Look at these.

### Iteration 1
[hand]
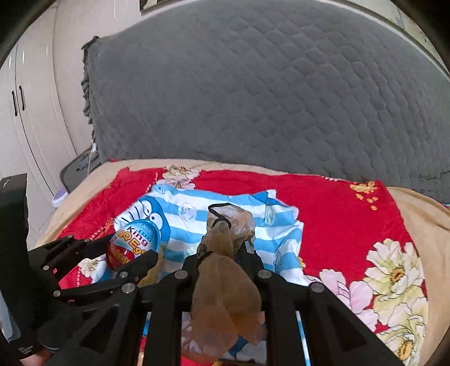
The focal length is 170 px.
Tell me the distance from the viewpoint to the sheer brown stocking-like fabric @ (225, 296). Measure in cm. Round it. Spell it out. six centimetres
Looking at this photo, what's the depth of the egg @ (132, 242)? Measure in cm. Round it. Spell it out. fourteen centimetres
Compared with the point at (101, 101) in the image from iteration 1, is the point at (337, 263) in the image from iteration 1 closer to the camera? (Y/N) Y
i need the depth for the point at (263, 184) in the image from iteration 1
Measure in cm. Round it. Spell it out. thirty-nine centimetres

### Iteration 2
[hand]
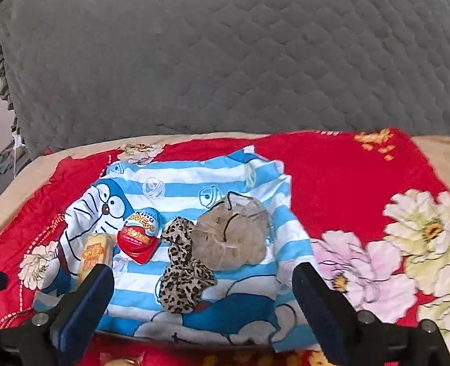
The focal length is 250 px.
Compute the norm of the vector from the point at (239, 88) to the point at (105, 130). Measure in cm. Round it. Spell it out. thirty-seven centimetres
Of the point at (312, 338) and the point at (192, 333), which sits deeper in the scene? the point at (192, 333)
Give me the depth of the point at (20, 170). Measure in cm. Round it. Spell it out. sixty-three centimetres
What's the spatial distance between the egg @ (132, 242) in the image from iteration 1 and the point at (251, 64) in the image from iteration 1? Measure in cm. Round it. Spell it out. forty-six centimetres
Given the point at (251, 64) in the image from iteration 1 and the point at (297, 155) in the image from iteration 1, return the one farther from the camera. the point at (297, 155) in the image from iteration 1

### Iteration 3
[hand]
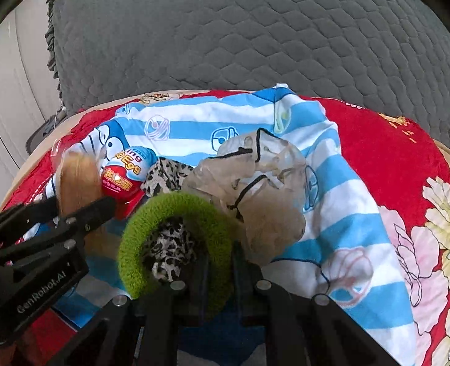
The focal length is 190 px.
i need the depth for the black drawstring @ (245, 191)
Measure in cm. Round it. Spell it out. eleven centimetres
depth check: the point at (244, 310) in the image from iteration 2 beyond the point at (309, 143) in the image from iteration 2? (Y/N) N
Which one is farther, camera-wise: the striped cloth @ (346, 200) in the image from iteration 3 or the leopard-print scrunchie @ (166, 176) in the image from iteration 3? the leopard-print scrunchie

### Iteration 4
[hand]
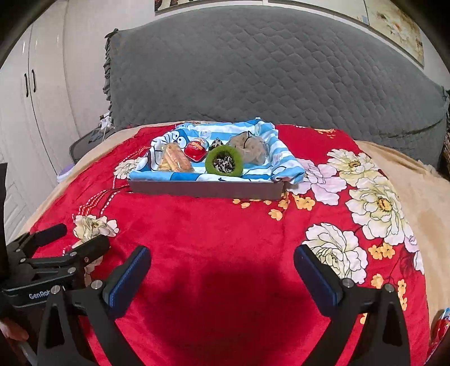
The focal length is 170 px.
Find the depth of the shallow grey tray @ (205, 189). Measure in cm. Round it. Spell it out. thirty centimetres
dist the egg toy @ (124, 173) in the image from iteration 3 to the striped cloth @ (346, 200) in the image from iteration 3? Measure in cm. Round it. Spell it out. seventeen centimetres
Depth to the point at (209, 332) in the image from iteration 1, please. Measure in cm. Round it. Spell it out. six centimetres
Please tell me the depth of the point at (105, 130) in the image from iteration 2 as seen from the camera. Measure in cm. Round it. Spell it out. sixty centimetres
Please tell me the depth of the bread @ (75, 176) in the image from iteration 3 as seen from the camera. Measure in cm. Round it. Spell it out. twelve centimetres
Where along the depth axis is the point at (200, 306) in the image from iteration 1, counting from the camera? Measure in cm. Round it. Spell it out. six centimetres
